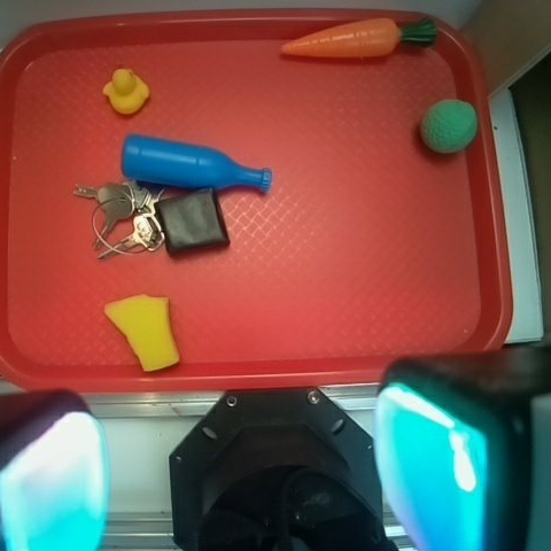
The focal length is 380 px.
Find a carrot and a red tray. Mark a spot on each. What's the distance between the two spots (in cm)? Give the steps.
Carrot: at (372, 37), depth ≈ 29.6 cm
Red tray: at (367, 261), depth ≈ 30.7 cm
Offset in the image plane ≈ 18.3 cm
Depth offset = 30.7 - 29.6 = 1.1 cm
Total distance = √(offset in the image plane² + depth offset²) = √(18.3² + 1.1²) = 18.3 cm
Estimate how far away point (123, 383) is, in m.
0.285
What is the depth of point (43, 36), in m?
0.314
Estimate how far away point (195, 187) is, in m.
0.300
